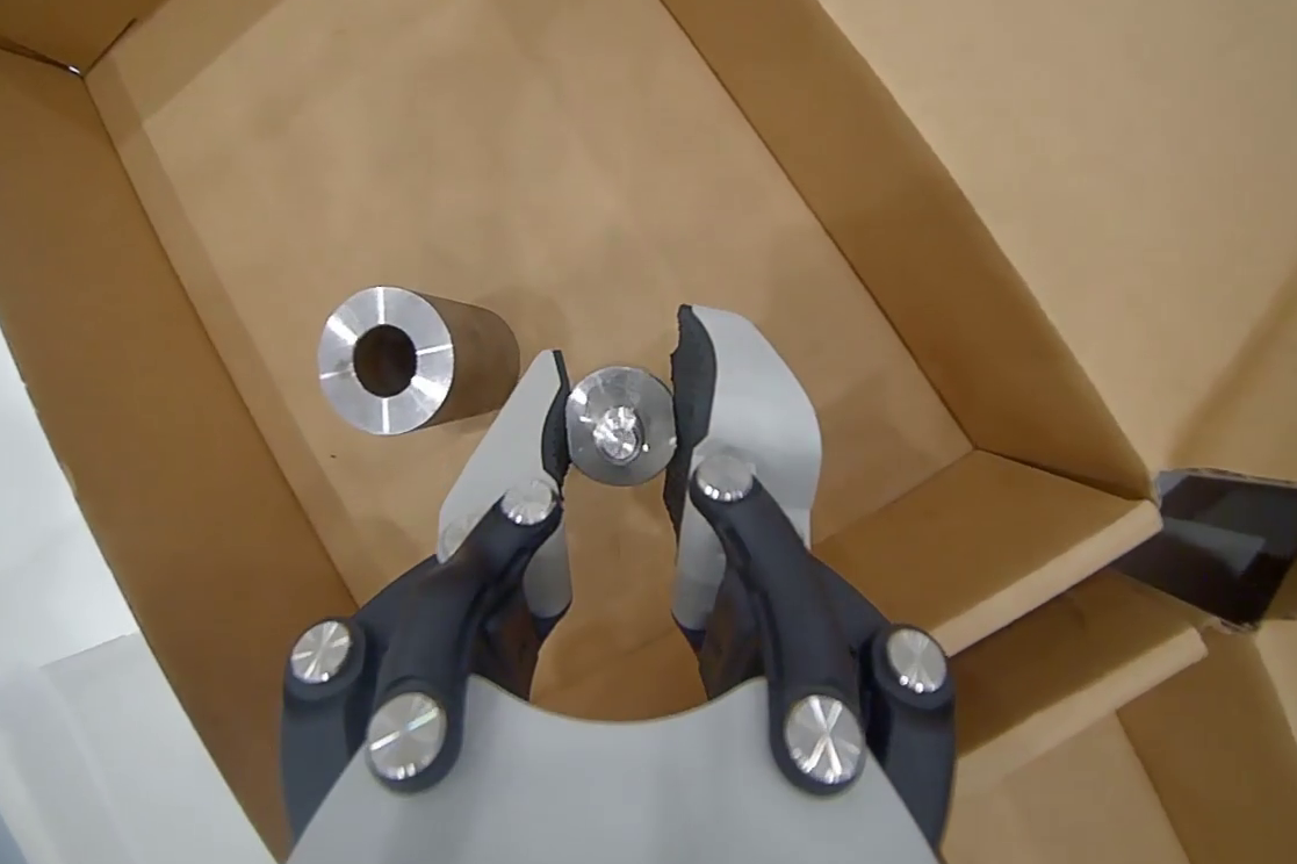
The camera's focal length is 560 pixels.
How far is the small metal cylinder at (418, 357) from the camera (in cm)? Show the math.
True size ~ 3.3 cm
Opposite edges: (418, 294), (418, 427)
Size in pixels = 427 - 294 = 133 px
Depth = focal length * true size / size in pixels = 560 * 3.3 / 133 = 13.9 cm
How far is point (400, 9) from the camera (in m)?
0.196
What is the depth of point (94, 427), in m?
0.153
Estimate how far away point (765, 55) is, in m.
0.137
